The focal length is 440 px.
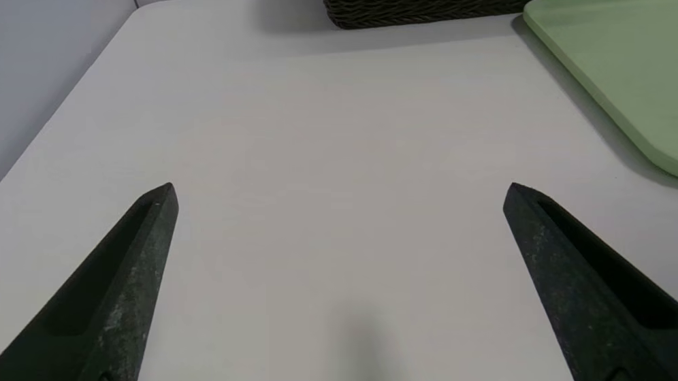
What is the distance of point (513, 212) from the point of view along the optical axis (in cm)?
12.2

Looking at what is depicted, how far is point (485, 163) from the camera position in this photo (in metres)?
0.283

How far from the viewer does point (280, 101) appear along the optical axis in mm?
357

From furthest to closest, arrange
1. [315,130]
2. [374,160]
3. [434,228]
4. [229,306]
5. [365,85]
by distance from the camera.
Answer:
[365,85]
[315,130]
[374,160]
[434,228]
[229,306]

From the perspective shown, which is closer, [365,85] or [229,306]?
[229,306]

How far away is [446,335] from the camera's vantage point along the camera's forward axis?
0.197 metres

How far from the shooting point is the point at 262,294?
219 mm

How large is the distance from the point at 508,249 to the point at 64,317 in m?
0.209

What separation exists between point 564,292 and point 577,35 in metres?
0.371

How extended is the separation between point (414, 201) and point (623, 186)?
11.7 centimetres

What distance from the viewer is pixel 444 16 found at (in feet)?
1.449

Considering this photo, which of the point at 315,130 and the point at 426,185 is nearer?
the point at 426,185

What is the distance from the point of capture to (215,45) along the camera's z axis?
1.476 ft

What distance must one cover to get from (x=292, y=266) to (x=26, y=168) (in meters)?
0.234

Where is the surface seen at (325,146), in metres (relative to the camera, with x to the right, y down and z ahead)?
(-0.010, -0.030, 0.307)

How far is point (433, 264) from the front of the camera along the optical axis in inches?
8.94

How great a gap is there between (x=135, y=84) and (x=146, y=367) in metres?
0.293

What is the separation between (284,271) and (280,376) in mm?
57

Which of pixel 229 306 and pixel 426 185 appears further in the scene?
pixel 426 185

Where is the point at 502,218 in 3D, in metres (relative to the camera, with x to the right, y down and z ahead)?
(0.089, 0.016, 0.248)

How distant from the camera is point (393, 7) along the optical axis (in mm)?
429

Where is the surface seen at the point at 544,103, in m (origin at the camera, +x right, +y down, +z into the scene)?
(0.146, -0.062, 0.328)

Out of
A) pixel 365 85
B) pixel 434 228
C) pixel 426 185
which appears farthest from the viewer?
pixel 365 85
